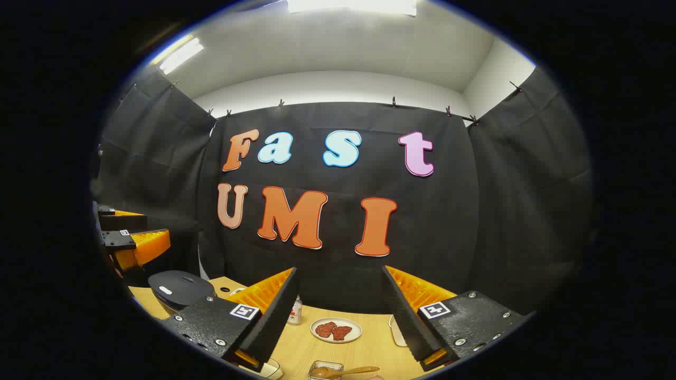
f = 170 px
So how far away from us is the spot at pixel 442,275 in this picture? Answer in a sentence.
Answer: From where the picture was taken, the spot at pixel 442,275 is about 63.6 centimetres away.
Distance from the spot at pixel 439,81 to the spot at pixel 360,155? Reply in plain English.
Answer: Straight-line distance, the spot at pixel 360,155 to the spot at pixel 439,81: 234.6 centimetres.
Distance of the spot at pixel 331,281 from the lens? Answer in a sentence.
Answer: The z-distance from the camera to the spot at pixel 331,281 is 71.4 centimetres.
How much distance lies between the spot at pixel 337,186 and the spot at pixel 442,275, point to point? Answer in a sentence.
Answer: Going straight from the spot at pixel 337,186 to the spot at pixel 442,275 covers 75.2 centimetres.
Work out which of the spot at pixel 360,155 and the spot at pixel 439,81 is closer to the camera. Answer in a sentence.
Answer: Measured from the camera, the closer of the spot at pixel 360,155 and the spot at pixel 439,81 is the spot at pixel 360,155.
